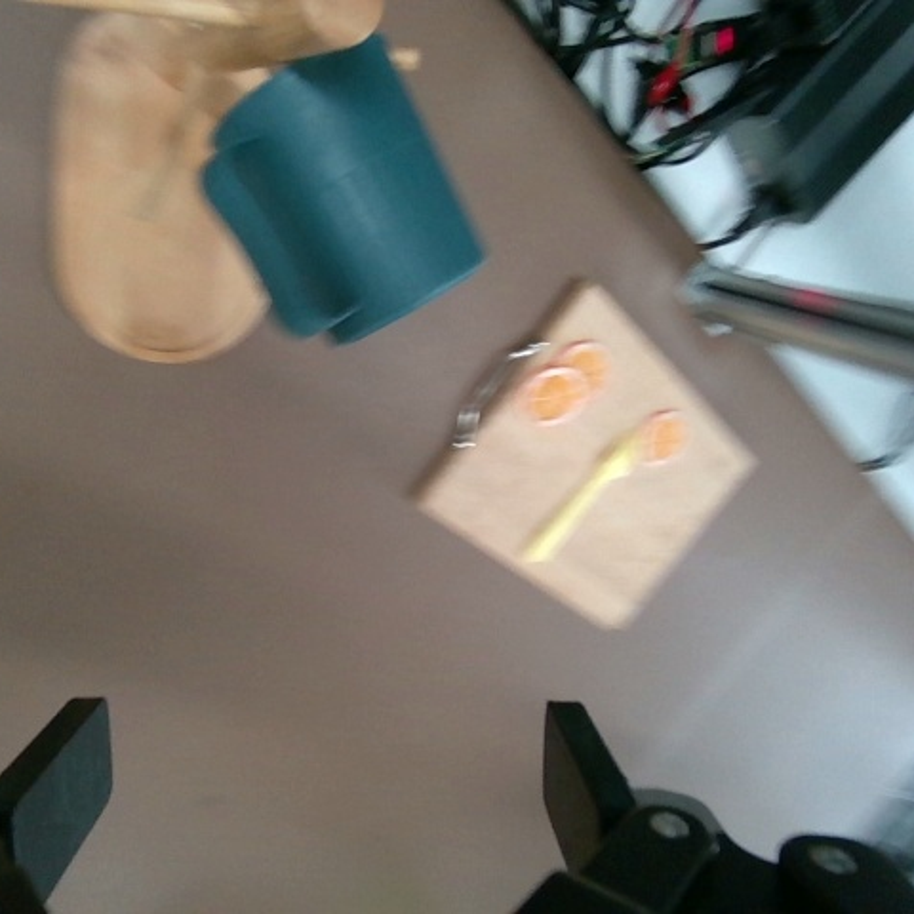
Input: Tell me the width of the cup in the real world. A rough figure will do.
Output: 83 mm
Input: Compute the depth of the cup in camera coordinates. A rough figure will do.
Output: 273 mm
